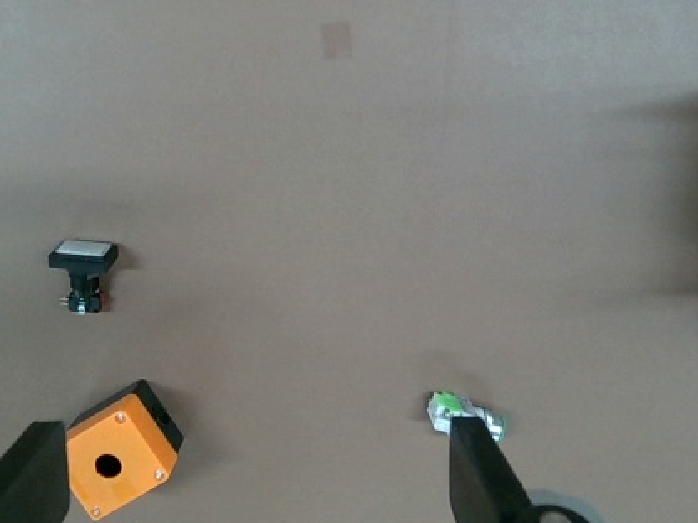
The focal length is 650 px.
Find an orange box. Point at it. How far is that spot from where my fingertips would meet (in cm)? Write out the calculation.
Where the fingertips would meet: pixel (262, 434), depth ≈ 16.4 cm
Orange box: pixel (124, 441), depth ≈ 52.4 cm
Forward = object depth - fingertip depth = 52.4 - 16.4 = 36.0 cm
Right of the fingertips ≈ -13.5 cm
Down from the fingertips ≈ 14.3 cm
Distance = √(forward² + right² + down²) = √(36.0² + (-13.5)² + 14.3²) = 41.0 cm
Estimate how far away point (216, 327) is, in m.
0.58
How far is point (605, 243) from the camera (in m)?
0.56
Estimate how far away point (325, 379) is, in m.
0.58
